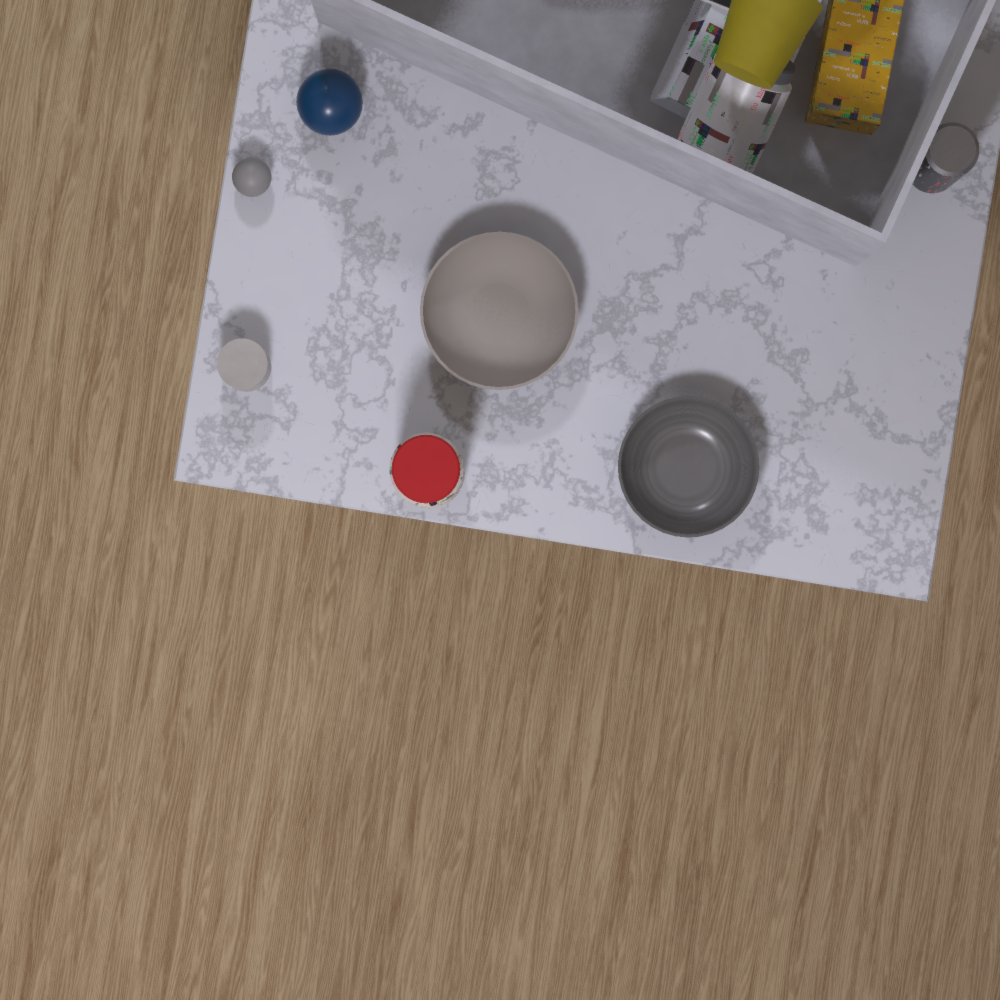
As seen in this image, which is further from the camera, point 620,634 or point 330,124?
point 620,634

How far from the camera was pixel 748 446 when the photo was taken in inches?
110.36

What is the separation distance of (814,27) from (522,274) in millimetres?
389

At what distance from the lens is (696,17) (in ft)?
9.110

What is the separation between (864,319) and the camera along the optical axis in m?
2.836

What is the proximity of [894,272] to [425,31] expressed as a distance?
558mm

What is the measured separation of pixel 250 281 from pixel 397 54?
0.895 feet

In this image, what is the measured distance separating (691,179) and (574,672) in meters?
1.129

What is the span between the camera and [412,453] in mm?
2692

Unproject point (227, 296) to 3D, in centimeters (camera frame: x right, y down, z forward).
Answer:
(-27.6, -20.6, 283.6)

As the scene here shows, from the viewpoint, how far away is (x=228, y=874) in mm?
3739

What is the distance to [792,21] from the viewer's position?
2612mm

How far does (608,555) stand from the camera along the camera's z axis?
3747 mm

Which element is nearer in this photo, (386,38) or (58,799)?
(386,38)

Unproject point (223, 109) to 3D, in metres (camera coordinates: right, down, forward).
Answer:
(-0.372, -0.525, 3.758)

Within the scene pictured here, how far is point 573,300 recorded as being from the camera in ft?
9.167
